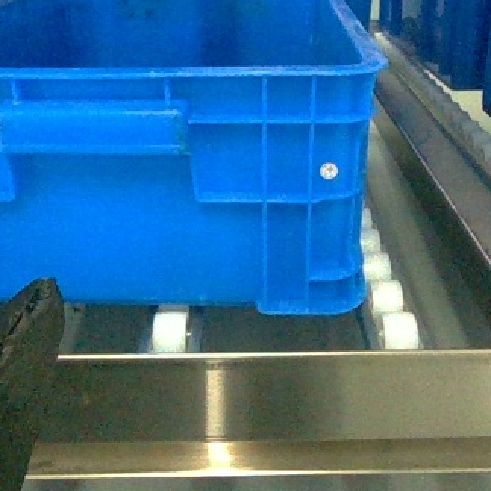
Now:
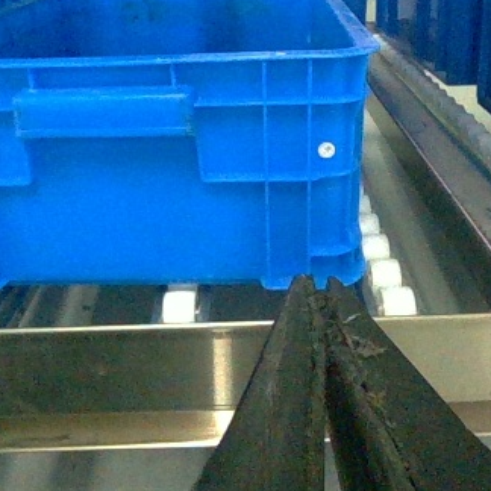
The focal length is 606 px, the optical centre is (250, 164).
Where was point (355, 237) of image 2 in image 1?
[356, 260]
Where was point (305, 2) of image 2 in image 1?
[308, 4]
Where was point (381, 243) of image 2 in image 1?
[382, 262]
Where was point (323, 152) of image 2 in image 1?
[325, 173]
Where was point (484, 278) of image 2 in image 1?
[489, 301]
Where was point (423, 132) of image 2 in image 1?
[427, 142]
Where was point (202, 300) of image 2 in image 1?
[194, 323]
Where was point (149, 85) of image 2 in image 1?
[141, 99]
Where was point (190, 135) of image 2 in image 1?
[184, 154]
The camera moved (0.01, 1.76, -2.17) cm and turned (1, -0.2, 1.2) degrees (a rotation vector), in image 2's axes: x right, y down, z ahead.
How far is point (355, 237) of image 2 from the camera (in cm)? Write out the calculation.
Same point in image 1: (356, 260)
Lens distortion: small
Corrected for the turn = (356, 260) rotated by (-1, 0.2, -1.2) degrees = (361, 269)
Parallax in y = 269 - 237 = 32 px
Pixels from centre = 269 - 164 = 105 px
Depth = (focal length × move down - pixels from centre × move ahead) / parallax = (606 × 1.76 - 105 × (-2.17)) / 32 = (1066.56 - (-227.85)) / 32 = 1294.41 / 32 = 40.5 cm
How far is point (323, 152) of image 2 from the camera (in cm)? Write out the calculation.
Same point in image 1: (325, 173)
Lens distortion: small
Corrected for the turn = (325, 173) rotated by (-1, 0.2, -1.2) degrees = (327, 182)
Parallax in y = 182 - 152 = 30 px
Pixels from centre = 182 - 164 = 18 px
Depth = (focal length × move down - pixels from centre × move ahead) / parallax = (606 × 1.76 - 18 × (-2.17)) / 30 = (1066.56 - (-39.06)) / 30 = 1105.62 / 30 = 36.9 cm
